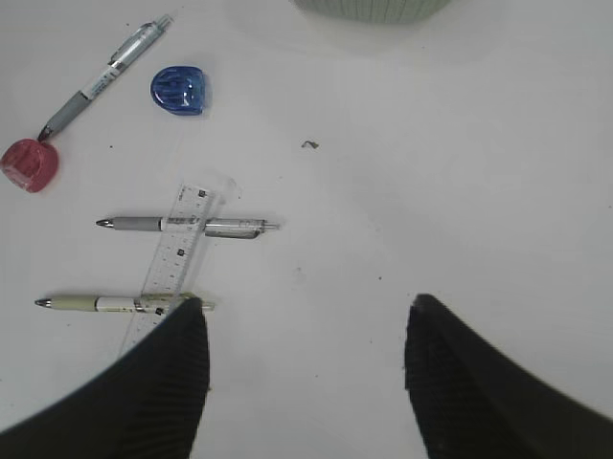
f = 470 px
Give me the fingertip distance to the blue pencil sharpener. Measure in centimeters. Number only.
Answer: 29.9
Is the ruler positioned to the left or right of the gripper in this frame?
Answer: left
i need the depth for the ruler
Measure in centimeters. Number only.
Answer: 37.7
